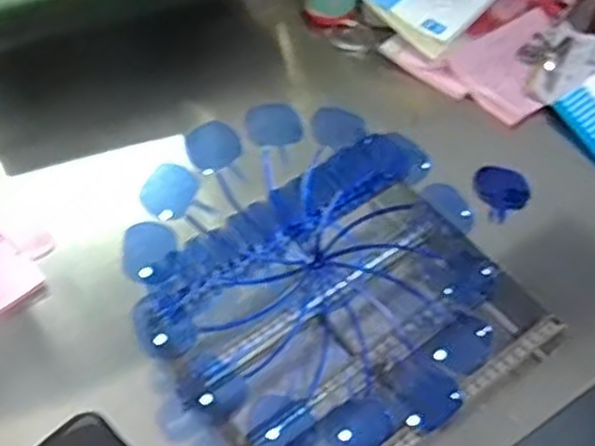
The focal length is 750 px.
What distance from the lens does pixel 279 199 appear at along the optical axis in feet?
2.376

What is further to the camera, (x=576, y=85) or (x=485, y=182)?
(x=576, y=85)

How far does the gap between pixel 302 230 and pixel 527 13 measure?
0.532m

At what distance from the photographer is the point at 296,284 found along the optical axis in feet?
2.264

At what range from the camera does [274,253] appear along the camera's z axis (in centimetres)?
70.1

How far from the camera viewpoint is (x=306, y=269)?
693 mm

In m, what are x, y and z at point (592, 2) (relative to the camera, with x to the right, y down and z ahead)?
(0.418, -0.320, 1.139)

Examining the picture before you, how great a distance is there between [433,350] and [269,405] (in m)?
0.175

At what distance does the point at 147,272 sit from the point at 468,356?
1.031 ft

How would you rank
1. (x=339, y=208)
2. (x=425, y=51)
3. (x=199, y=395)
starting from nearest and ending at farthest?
(x=199, y=395)
(x=339, y=208)
(x=425, y=51)

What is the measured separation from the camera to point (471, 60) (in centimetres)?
98.0

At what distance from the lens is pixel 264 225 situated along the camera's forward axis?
0.707 m

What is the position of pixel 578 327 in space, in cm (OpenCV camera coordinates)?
(65.3, 24.6, 188.2)

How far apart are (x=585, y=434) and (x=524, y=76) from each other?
3.119 feet

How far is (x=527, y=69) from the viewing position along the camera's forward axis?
101.3 centimetres

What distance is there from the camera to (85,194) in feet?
2.839

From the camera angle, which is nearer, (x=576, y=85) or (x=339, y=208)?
(x=339, y=208)

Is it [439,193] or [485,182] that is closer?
[439,193]

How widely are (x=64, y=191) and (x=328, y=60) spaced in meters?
0.449

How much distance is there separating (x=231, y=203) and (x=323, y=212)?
0.093 meters

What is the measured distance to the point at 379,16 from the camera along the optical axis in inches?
39.24

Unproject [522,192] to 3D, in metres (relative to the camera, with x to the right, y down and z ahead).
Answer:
(0.252, -0.036, 0.900)

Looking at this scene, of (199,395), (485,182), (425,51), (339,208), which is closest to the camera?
(199,395)
